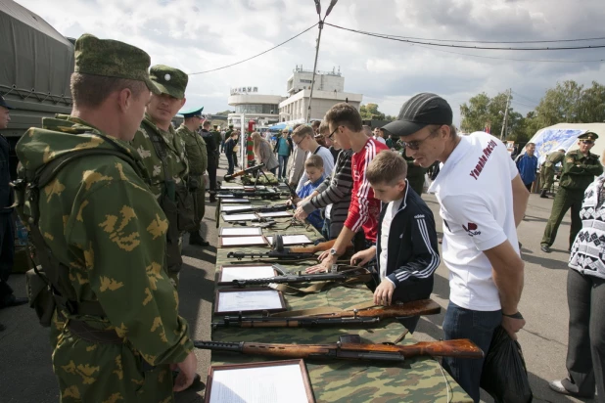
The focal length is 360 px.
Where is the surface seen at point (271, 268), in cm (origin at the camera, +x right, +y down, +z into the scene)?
(-22, 47, 258)

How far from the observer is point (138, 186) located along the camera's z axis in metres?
1.16

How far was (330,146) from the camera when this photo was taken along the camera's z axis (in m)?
7.69

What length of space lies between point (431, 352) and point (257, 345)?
746 mm

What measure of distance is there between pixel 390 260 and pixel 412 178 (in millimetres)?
5211

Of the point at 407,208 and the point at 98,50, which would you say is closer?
the point at 98,50

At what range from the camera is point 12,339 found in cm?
322

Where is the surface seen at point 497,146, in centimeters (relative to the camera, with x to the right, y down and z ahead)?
(92, -26, 171)

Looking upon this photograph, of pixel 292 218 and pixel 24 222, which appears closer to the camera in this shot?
pixel 24 222

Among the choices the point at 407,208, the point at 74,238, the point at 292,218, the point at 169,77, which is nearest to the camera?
the point at 74,238

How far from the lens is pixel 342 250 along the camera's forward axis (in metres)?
2.66

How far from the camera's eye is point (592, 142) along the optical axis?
6176 millimetres

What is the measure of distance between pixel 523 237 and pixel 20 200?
8353 mm

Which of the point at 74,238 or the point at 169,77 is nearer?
the point at 74,238

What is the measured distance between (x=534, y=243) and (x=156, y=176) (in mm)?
7175

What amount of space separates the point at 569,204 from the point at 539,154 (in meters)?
12.4

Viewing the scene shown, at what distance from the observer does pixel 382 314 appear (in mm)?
1899

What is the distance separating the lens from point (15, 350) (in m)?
3.08

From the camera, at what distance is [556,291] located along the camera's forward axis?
4.77 m

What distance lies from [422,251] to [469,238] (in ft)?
1.48

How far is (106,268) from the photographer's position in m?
1.11

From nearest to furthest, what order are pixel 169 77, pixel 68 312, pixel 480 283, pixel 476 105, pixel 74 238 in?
pixel 74 238 → pixel 68 312 → pixel 480 283 → pixel 169 77 → pixel 476 105

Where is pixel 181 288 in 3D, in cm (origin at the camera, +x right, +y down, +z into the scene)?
(-148, 106, 447)
